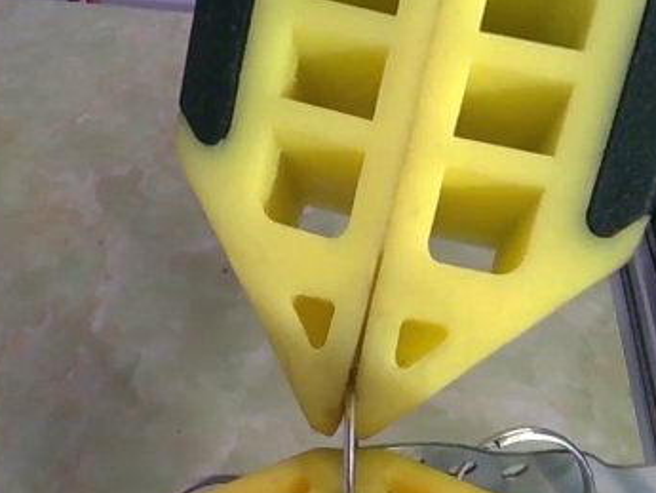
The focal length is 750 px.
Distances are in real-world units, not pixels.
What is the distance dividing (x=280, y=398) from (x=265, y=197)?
0.250 meters

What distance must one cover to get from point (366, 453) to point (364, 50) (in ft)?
0.151

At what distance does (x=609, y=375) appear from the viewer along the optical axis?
33.7cm

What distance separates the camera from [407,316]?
0.080 m

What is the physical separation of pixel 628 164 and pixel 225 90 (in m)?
0.042

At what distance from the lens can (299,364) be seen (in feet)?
0.273

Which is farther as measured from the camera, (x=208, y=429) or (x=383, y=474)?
(x=208, y=429)

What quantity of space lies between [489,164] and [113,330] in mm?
303

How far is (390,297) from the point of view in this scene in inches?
3.15

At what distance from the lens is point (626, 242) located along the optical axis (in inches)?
2.97

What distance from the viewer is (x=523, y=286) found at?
78 millimetres

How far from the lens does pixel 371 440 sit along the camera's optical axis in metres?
0.306

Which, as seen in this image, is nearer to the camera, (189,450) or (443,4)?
(443,4)

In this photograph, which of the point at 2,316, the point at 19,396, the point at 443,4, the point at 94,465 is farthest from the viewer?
the point at 2,316

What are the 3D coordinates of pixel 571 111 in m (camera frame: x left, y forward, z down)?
(-0.024, 0.074, -0.014)

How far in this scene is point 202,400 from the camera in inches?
12.60

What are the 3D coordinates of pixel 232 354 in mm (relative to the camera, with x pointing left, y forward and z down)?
(43, 341, 49)

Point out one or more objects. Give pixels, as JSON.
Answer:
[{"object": "thin ring", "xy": [350, 440]}]
